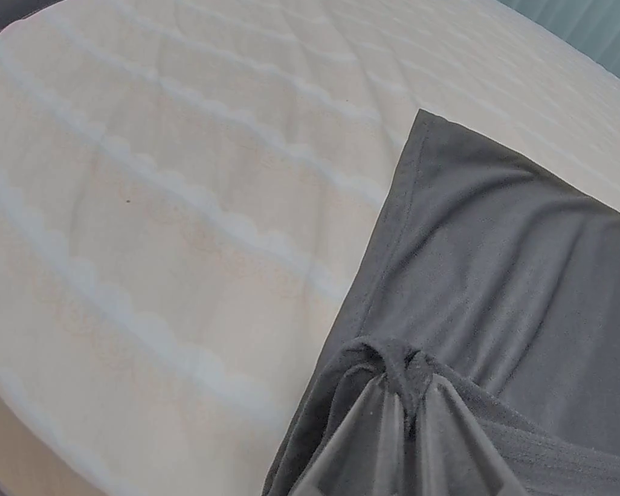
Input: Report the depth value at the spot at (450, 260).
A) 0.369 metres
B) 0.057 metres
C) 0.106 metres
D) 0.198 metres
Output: D
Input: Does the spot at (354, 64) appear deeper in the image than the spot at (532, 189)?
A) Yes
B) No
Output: A
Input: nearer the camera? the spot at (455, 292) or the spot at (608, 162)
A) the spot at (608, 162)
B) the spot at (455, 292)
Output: B
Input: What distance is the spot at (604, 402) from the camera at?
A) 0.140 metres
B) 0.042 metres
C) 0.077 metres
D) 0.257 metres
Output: A
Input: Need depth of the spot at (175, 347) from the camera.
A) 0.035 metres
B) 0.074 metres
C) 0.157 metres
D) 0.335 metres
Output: C
